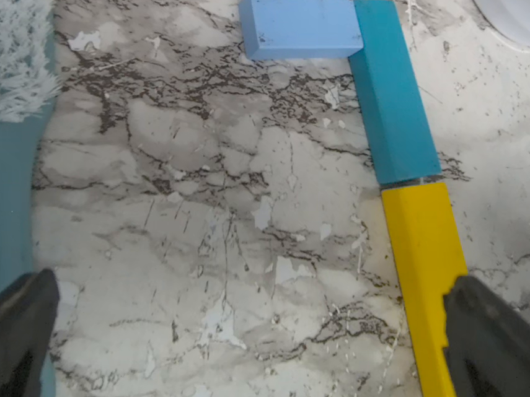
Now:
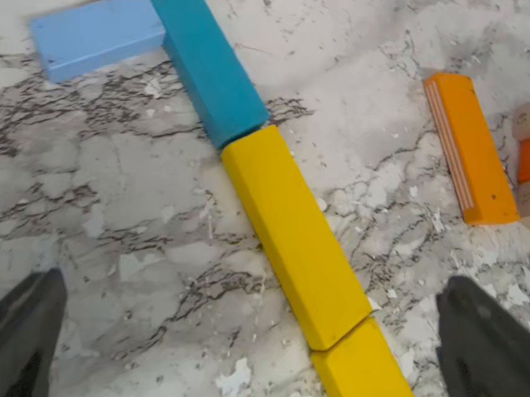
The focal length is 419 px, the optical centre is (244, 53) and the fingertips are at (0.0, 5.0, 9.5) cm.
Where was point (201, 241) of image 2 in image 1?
[349, 271]
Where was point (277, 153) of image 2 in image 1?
[443, 213]
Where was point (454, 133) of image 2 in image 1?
out of view
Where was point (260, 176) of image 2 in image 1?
[423, 231]
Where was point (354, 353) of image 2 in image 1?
out of view
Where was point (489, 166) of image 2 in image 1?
out of view
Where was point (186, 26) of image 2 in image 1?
[381, 48]
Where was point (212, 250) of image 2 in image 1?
[357, 285]
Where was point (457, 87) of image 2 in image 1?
out of view
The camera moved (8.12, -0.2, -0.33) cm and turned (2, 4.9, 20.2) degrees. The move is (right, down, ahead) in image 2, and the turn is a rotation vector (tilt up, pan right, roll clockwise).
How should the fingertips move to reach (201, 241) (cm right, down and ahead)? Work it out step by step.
Match in image 1: (349, 271)
Lens distortion: small
Corrected for the turn = (349, 271) rotated by (-2, -4.9, -20.2) degrees = (384, 240)
Disparity in x = 384 − 201 = 183 px
Pixels from centre = 384 − 244 = 140 px
Depth = (focal length × move right − pixels from centre × move ahead) / disparity = (419 × 8.12 − 140 × (-0.33)) / 183 = (3402.28 − (-46.2)) / 183 = 3448.48 / 183 = 18.8 cm
Right of the camera ≈ -1.9 cm
Down from the camera ≈ 7.9 cm
From the fingertips = (right, down, depth) − fingertips = (-1.9, 7.9, 18.8) − (0.0, 5.0, 9.5) = (-1.9, 2.9, 9.3) cm
Would the fingertips close on that exact spot? no
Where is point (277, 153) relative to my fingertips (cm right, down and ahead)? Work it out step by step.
Match in image 1: (443, 213)
Lens distortion: small
Corrected for the turn = (443, 213) rotated by (-2, -4.9, -20.2) degrees = (447, 152)
Disparity in x = 447 − 277 = 170 px
Pixels from centre = 447 − 244 = 203 px
Depth = (focal length × move right − pixels from centre × move ahead) / disparity = (419 × 8.12 − 203 × (-0.33)) / 170 = (3402.28 − (-66.99)) / 170 = 3469.27 / 170 = 20.4 cm
Right of the camera ≈ 1.6 cm
Down from the camera ≈ 4.5 cm
From the fingertips = (right, down, depth) − fingertips = (1.6, 4.5, 20.4) − (0.0, 5.0, 9.5) = (1.6, -0.5, 10.9) cm
Would the fingertips close on that exact spot? no
